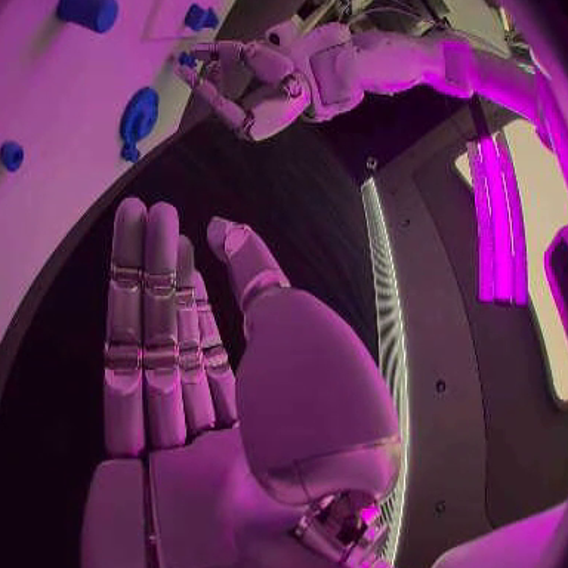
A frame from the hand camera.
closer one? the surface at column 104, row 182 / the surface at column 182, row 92 surface at column 104, row 182
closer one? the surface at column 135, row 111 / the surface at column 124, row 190 surface at column 135, row 111
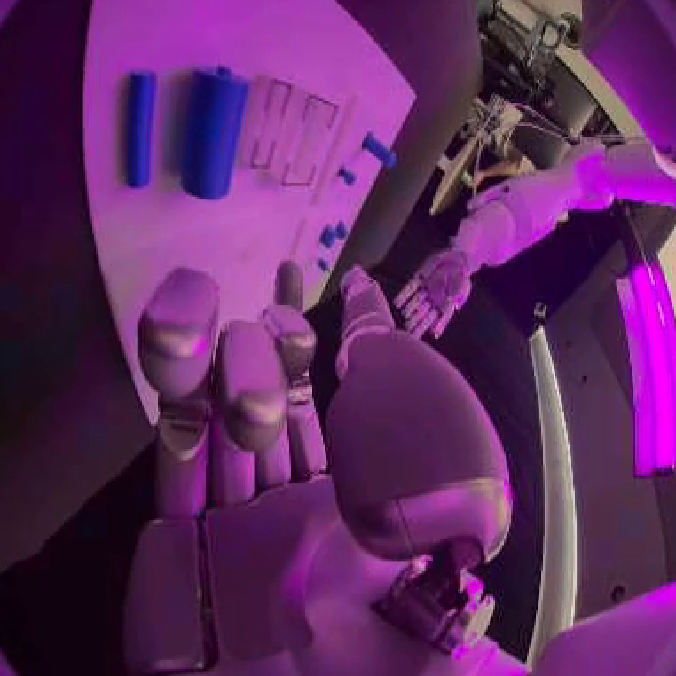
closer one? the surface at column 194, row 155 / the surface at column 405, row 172 surface at column 194, row 155
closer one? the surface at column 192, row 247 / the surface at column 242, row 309 surface at column 192, row 247
